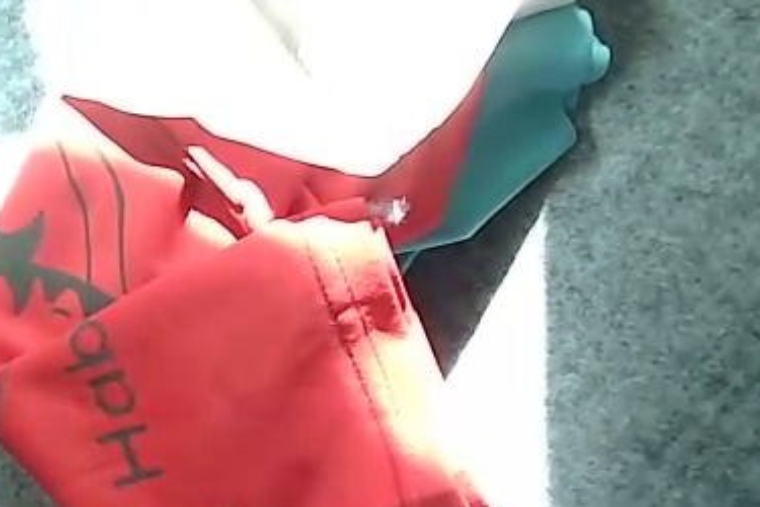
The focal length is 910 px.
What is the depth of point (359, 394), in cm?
24.8
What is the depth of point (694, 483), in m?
0.280
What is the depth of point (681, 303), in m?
0.287
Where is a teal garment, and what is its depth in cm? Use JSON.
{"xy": [550, 53], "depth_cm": 26.5}
